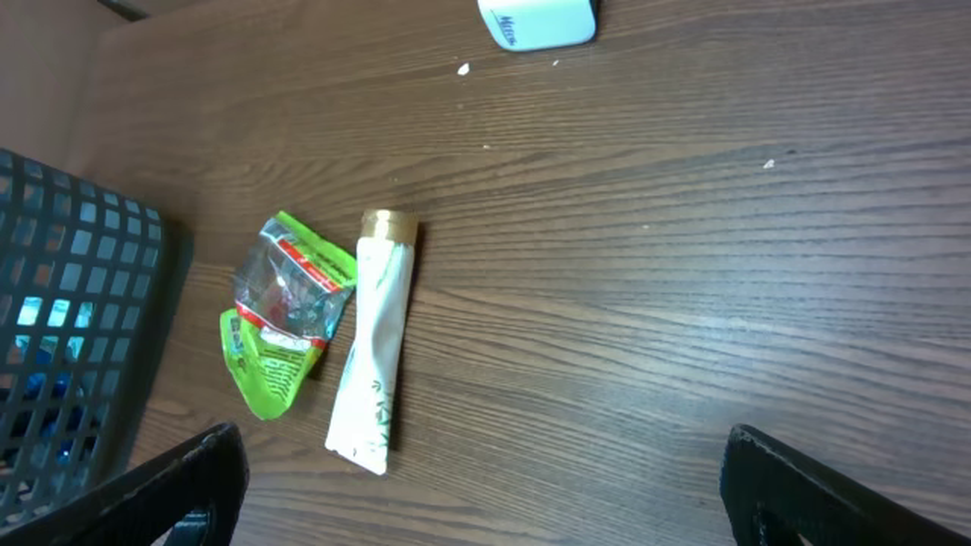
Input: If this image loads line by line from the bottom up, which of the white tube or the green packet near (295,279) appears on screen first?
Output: the white tube
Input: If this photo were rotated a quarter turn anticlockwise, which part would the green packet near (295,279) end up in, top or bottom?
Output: bottom
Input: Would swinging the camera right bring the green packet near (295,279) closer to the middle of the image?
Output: no
